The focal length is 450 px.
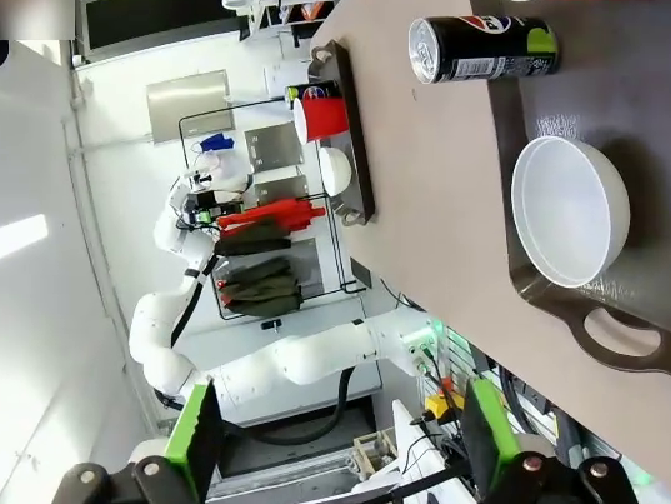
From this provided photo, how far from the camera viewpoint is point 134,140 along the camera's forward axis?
3.973 metres

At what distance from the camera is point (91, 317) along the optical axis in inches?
134.00

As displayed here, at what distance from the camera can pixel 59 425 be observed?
2439mm

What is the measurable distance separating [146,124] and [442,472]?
4.122 meters

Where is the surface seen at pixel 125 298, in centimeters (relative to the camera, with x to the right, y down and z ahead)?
(-212.6, 45.9, 424.6)

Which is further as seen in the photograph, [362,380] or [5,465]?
[362,380]

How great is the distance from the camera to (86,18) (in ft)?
11.737

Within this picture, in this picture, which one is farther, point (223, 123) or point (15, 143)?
point (223, 123)

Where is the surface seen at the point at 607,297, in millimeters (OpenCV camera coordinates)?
(231, 37, 336)

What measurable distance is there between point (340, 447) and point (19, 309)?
3.798 meters

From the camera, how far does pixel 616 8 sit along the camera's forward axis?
0.245m

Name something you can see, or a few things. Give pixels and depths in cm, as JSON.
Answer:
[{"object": "grey bowl", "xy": [570, 210], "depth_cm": 35.1}]

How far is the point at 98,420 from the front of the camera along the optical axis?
3001 millimetres

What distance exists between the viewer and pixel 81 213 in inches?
143.84

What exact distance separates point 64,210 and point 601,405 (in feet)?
12.754

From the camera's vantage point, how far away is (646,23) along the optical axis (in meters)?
0.225

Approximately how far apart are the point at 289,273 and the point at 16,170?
270.1 cm

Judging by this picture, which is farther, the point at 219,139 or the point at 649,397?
the point at 219,139
